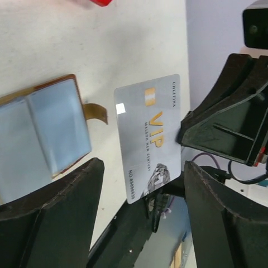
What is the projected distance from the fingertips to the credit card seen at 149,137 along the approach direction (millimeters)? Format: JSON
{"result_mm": 23}
